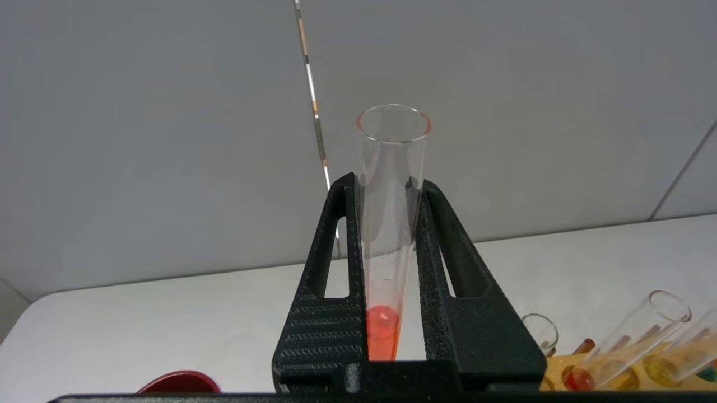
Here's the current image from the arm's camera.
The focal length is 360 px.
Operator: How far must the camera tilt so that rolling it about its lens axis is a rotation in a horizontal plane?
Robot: 48 deg
